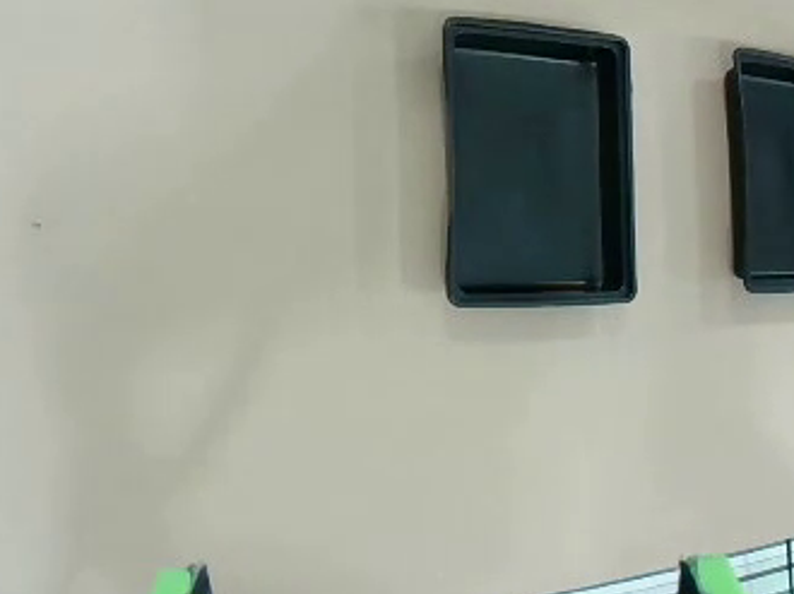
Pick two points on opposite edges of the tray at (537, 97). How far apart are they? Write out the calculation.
True size ≈ 12.7 cm
Opposite edges: (452, 163), (630, 161)
Size in pixels = √((630 − 452)² + (163 − 161)²) = 178 px
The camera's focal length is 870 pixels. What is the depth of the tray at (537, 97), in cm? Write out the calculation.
Distance from the camera = focal length × true size ÷ size in pixels = 870 × 12.7 ÷ 178 = 62.1 cm
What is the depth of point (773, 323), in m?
0.672
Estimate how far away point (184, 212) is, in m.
0.514
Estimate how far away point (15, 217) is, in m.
0.478
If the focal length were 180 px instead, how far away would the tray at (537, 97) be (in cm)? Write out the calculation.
Distance from the camera = focal length × true size ÷ size in pixels = 180 × 12.7 ÷ 178 = 12.8 cm
